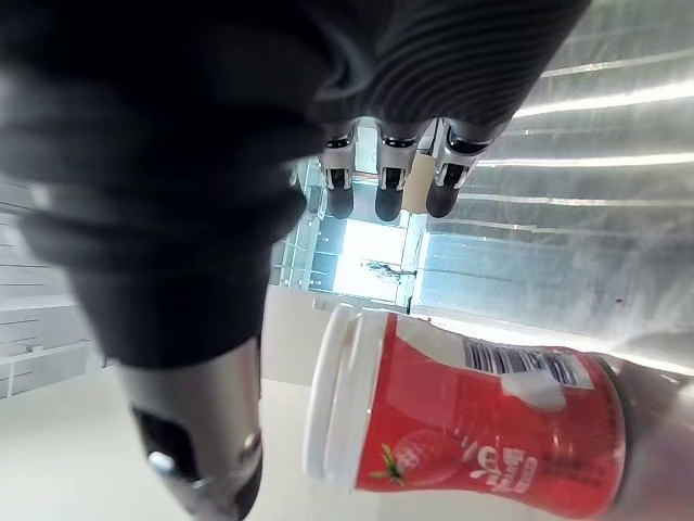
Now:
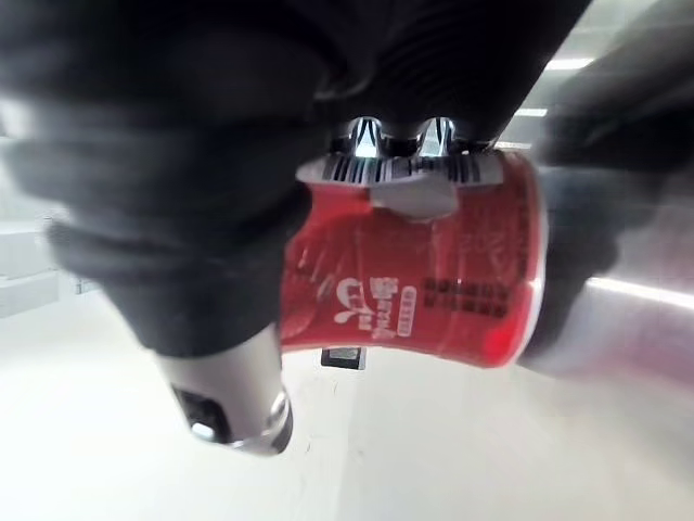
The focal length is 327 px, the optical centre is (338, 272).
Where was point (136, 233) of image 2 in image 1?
on the gripper
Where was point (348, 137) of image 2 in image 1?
on the gripper
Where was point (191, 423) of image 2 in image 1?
on the gripper
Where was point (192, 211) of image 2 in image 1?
on the gripper
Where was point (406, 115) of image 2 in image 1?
on the gripper
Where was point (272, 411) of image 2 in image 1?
on the gripper
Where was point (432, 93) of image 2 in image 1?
on the gripper
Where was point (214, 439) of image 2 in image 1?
on the gripper
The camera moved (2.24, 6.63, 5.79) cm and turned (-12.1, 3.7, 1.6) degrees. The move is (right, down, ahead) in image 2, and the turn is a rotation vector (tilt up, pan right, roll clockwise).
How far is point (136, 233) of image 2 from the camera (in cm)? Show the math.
In image 1: it moves with the camera, so can't triangulate
Depth by eye ≈ 5.3 cm
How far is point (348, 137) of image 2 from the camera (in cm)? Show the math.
In image 1: it moves with the camera, so can't triangulate
Depth by eye ≈ 10.4 cm
